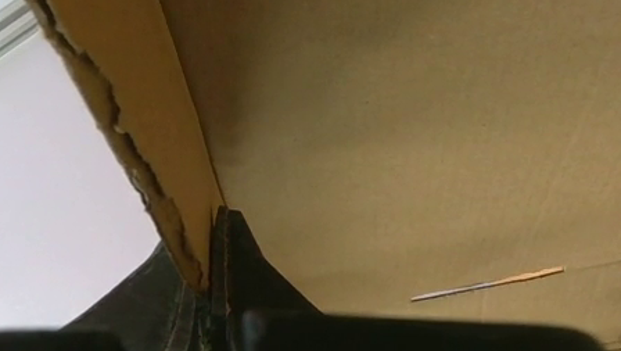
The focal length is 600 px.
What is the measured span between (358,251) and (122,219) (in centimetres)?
43.3

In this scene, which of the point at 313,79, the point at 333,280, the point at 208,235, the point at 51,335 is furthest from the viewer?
the point at 333,280

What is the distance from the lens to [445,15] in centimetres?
14.9

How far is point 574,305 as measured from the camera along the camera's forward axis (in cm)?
30.6

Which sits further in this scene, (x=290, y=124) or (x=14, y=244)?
(x=14, y=244)

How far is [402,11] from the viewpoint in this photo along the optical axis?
14.5 cm

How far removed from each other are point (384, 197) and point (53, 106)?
0.50 meters

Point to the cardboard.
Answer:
(458,31)

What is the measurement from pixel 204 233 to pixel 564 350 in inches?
3.36

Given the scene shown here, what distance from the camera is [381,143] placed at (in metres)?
0.18

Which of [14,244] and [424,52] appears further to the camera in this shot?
[14,244]

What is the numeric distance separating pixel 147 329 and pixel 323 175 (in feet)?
0.37

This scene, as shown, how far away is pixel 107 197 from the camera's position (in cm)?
60.0

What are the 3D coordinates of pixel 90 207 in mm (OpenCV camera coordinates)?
(-230, 34, 596)

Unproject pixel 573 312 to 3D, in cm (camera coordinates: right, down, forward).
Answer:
(12.3, 6.5, 31.1)

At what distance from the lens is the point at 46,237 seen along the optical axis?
0.58 meters

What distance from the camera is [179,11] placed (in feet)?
0.41

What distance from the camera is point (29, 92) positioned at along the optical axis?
597 millimetres
